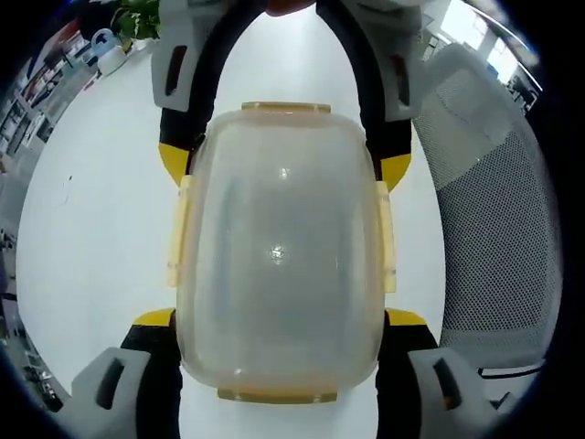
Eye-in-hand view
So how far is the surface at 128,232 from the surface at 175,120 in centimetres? 15.6
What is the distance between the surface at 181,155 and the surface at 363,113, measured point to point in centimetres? 10.3
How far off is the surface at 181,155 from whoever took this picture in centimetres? 9.4
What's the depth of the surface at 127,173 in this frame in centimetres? 17.9
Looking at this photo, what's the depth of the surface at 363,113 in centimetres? 8.4
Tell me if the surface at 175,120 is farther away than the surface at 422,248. no
